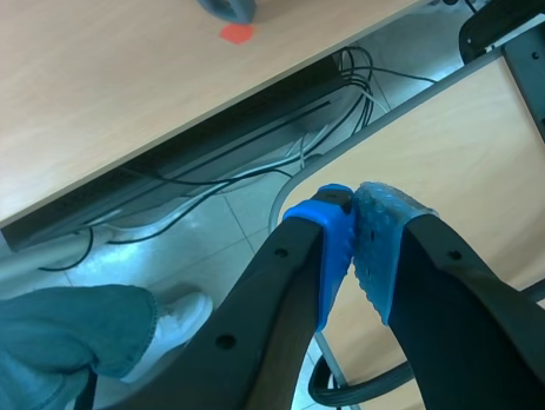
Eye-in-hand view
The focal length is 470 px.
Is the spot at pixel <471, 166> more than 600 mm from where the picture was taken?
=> No.
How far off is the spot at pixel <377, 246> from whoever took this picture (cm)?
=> Around 11.7 cm.
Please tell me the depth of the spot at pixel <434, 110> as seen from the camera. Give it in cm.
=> Around 37.0 cm.
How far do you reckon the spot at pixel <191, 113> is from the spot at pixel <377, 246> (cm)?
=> Around 32.4 cm.
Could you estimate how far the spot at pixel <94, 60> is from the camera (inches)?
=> Around 16.5 in.
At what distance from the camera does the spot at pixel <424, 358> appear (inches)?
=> Around 3.8 in.
